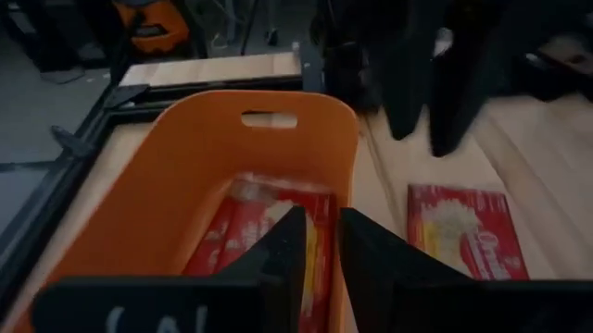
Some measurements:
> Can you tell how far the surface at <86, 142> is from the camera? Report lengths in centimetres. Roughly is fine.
Approx. 41 cm.
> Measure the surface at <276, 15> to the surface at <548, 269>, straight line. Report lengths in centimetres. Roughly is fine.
Approx. 287 cm.
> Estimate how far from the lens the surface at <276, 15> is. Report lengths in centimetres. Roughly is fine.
Approx. 270 cm.
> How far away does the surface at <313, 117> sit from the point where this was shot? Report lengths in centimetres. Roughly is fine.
Approx. 30 cm.
